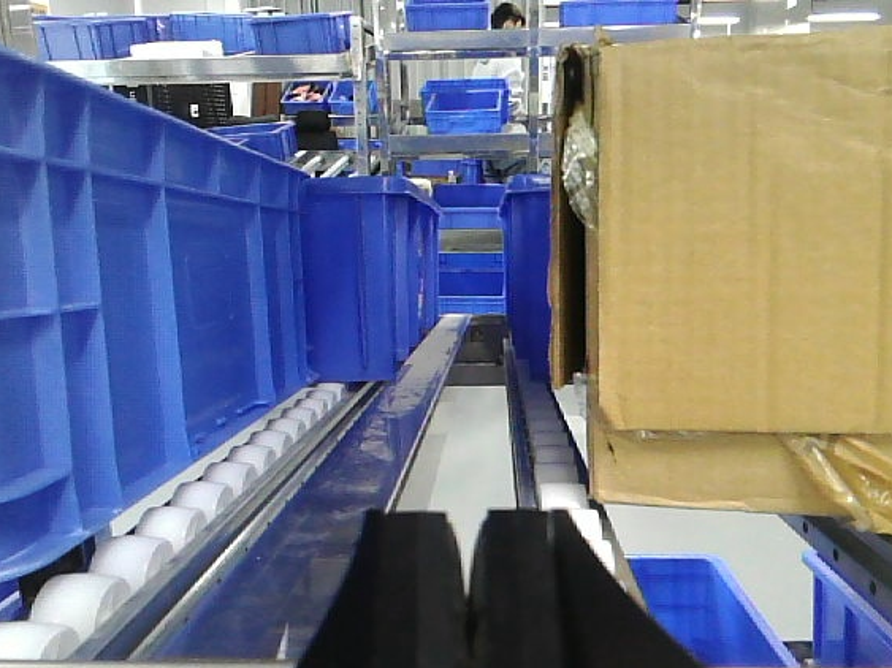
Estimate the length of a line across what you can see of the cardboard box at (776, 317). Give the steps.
True size ~ 19.6 cm
Edge pixels: (776, 35), (776, 513)
Size in pixels = 513 - 35 = 478 px
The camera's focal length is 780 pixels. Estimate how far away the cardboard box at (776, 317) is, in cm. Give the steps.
Depth = focal length * true size / size in pixels = 780 * 19.6 / 478 = 32.0 cm
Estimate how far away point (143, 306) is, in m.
0.335
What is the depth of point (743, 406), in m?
0.322
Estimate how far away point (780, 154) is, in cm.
31.0
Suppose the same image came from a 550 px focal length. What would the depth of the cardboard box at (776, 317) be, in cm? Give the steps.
Depth = focal length * true size / size in pixels = 550 * 19.6 / 478 = 22.6 cm
